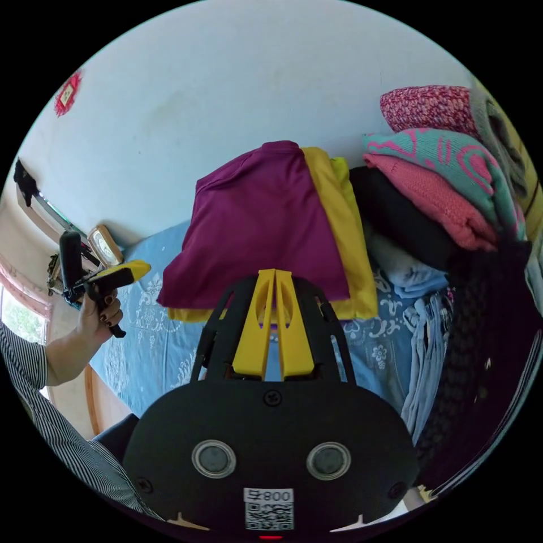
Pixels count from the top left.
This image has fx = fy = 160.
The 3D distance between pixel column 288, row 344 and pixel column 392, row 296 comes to 0.386 m.
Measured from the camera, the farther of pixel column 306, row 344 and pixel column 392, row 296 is pixel column 392, row 296.
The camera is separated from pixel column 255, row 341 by 0.070 m.
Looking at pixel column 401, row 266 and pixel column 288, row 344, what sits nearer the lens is pixel column 288, row 344.
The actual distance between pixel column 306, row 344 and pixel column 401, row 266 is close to 0.320 m.
